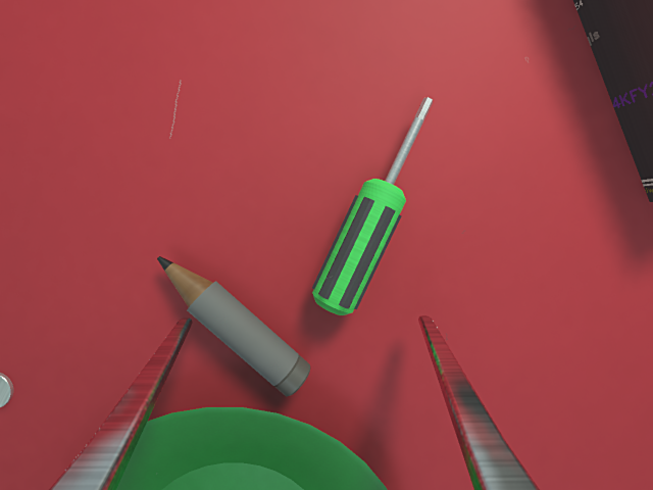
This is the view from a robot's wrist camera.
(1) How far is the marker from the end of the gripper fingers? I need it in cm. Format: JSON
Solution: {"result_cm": 3.0}
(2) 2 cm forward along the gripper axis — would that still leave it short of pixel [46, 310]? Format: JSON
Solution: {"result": false}
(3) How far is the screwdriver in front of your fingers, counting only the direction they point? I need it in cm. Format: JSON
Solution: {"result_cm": 1.3}
